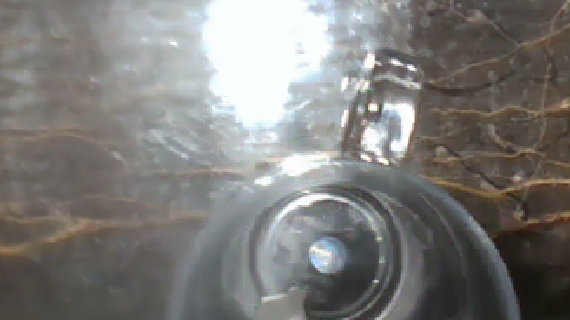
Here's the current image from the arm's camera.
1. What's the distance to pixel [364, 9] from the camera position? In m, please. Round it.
0.33
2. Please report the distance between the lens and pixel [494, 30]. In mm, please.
332
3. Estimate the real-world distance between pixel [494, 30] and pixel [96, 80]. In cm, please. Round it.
17
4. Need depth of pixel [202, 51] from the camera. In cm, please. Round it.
33
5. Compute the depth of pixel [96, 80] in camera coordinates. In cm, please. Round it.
33
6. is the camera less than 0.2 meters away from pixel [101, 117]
nope
